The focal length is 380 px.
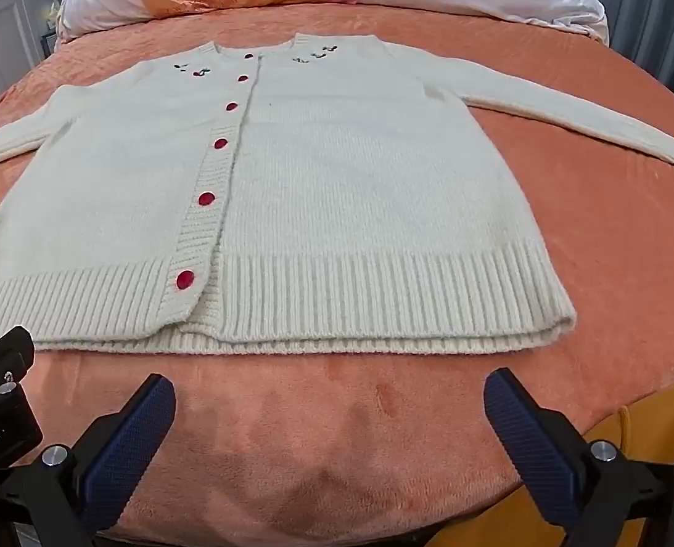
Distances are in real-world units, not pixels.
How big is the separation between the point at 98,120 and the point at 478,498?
530 mm

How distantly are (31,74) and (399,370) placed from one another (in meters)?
1.069

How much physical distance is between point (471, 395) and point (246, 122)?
313 mm

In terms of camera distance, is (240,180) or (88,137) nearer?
(240,180)

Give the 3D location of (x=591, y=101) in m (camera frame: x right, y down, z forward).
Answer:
(0.435, -0.287, 0.487)

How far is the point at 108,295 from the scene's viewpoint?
21.3 cm

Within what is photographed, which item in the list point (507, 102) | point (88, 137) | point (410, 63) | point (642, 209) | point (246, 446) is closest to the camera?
point (246, 446)

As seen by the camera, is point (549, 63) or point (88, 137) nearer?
point (88, 137)

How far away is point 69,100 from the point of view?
0.424 m

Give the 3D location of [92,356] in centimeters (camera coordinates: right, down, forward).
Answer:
(-15.4, 5.4, 20.0)

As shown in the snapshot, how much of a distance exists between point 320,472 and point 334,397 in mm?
42

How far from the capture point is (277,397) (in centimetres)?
19.4

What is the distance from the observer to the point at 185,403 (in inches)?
7.43

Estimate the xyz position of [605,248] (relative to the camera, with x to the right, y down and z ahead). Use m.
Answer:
(0.231, -0.019, 0.265)

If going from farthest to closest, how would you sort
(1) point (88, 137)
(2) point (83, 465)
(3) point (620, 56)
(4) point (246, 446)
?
(3) point (620, 56) > (1) point (88, 137) > (4) point (246, 446) > (2) point (83, 465)

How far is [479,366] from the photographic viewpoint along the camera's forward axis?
0.667ft

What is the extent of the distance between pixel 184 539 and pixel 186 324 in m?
0.123

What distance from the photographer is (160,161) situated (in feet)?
1.025

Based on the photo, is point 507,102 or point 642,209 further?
point 507,102

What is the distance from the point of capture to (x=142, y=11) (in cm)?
80.3

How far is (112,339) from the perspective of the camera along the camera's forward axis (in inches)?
7.69

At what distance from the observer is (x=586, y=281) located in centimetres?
24.2

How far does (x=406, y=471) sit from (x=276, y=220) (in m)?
0.179
